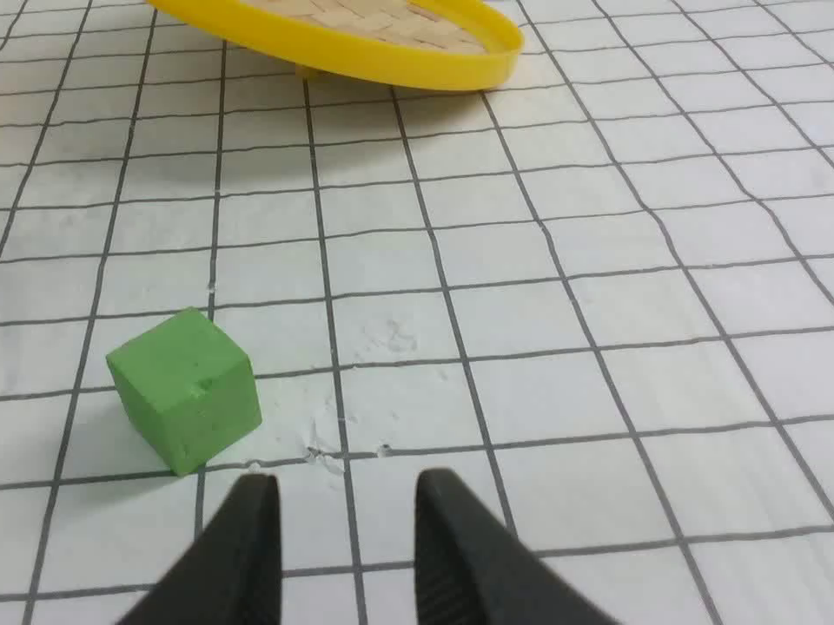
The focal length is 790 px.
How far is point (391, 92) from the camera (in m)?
0.45
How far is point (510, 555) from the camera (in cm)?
8.9
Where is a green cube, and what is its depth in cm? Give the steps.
Pixel: (181, 370)
Edge pixels: (151, 329), (226, 446)
Size in the image = √((226 - 151)² + (446 - 329)²) = 139 px
Physical size ≈ 4.7 cm
Depth = focal length × physical size / size in the image = 790 × 4.7 / 139 = 26.7 cm
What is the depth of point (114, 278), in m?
0.34
